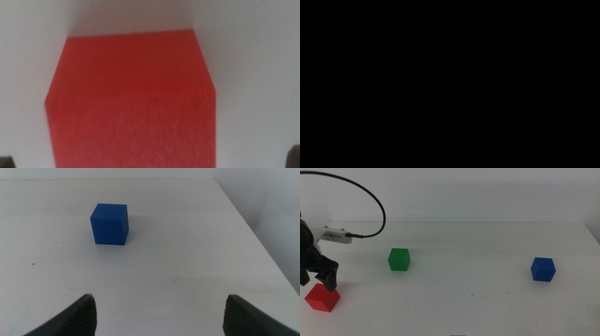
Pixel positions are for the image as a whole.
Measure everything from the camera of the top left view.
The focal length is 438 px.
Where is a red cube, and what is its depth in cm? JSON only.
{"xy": [133, 131], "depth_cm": 12.3}
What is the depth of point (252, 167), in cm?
18.9
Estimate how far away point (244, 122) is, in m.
0.18
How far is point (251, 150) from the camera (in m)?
0.18
